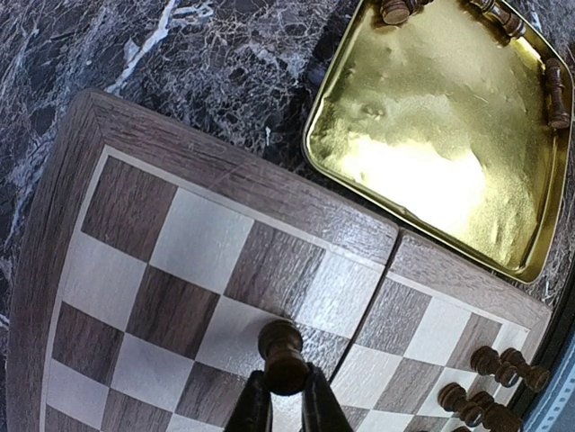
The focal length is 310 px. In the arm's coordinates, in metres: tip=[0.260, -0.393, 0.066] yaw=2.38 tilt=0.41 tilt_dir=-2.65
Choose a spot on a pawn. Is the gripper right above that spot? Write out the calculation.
Pawn: pixel (486, 362)
Going straight down, the gripper lands at: (279, 352)
Offset right in the image ≈ 0.107 m
Offset up in the image ≈ -0.024 m
Image right, in the arm's axes = (cos(yaw), sin(yaw)) = (cos(2.38), sin(2.38)) = (-0.724, 0.690)
Image up, in the arm's axes = (-sin(yaw), cos(yaw)) = (-0.690, -0.724)
Move = offset right × image right + offset up × image up = 0.107 × (-0.724, 0.690) + (-0.024) × (-0.690, -0.724) = (-0.061, 0.091) m
New position = tip + move = (0.260, -0.393) + (-0.061, 0.091) = (0.199, -0.302) m
Distance to move = √((-0.061)² + 0.091²) = 0.110 m
Lined up (within 0.02 m)? 0.110 ≥ 0.02, so no
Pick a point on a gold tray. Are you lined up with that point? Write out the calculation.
Gold tray: pixel (428, 121)
Going straight down, the gripper lands at: (279, 352)
Offset right in the image ≈ 0.084 m
Offset up in the image ≈ 0.101 m
Image right, in the arm's axes = (cos(yaw), sin(yaw)) = (cos(2.38), sin(2.38)) = (-0.724, 0.690)
Image up, in the arm's axes = (-sin(yaw), cos(yaw)) = (-0.690, -0.724)
Move = offset right × image right + offset up × image up = 0.084 × (-0.724, 0.690) + 0.101 × (-0.690, -0.724) = (-0.131, -0.015) m
New position = tip + move = (0.260, -0.393) + (-0.131, -0.015) = (0.129, -0.408) m
Distance to move = √((-0.131)² + (-0.015)²) = 0.132 m
Lined up (within 0.02 m)? 0.132 ≥ 0.02, so no
